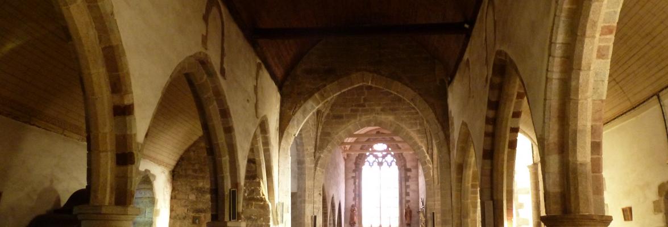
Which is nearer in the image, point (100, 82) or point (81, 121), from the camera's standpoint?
point (100, 82)

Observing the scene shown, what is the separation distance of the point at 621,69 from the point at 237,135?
4.87 metres

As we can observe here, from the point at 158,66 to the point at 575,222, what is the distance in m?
3.82

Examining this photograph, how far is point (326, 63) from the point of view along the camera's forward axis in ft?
39.5

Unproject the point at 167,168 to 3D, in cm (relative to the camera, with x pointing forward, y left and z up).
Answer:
(1190, 308, -103)

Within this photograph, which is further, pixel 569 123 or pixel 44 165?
pixel 44 165

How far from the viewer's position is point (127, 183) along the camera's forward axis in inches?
203

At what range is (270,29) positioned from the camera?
9.47 meters

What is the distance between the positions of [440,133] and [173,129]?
4794 mm

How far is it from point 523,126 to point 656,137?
3669 mm

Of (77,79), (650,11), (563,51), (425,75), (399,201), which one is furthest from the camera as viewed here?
(399,201)

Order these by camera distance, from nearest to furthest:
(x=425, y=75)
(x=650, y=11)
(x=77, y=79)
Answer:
(x=650, y=11), (x=77, y=79), (x=425, y=75)

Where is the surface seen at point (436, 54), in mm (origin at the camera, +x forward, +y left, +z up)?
(11727, -1879, 1085)

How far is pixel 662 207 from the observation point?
7480 millimetres

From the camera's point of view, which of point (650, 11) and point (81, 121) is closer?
point (650, 11)

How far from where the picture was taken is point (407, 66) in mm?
11961

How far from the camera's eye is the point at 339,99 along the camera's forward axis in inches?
591

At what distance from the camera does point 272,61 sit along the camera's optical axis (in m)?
10.9

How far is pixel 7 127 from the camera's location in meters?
6.97

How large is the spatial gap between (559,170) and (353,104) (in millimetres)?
9918

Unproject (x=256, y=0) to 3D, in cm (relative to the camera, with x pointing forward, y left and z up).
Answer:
(922, 112, 163)

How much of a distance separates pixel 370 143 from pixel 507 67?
12.9 meters

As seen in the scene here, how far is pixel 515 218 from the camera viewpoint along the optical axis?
39.4ft
